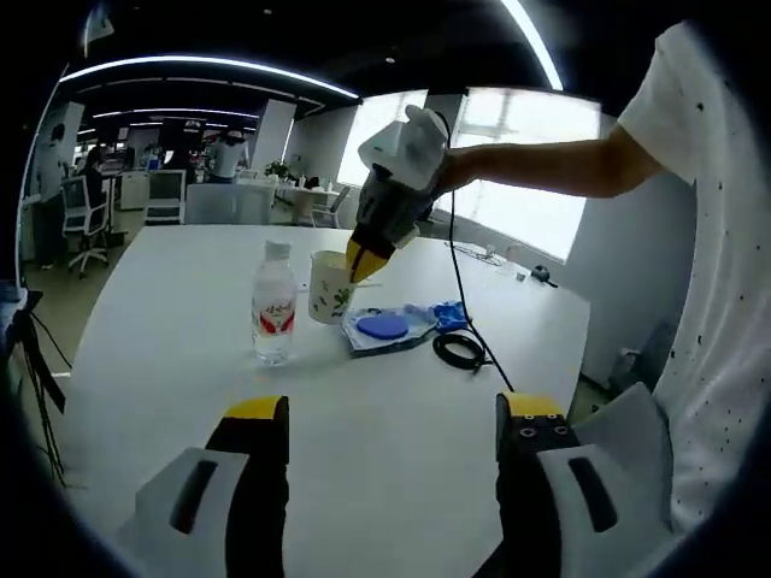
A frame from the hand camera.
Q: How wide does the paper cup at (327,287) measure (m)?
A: Approx. 0.056 metres.
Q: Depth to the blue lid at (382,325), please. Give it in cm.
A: Approx. 48.6 centimetres.
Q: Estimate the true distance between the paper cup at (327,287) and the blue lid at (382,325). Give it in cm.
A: Approx. 21.3 centimetres.
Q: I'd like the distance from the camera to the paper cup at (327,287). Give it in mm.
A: Approx. 295 millimetres.
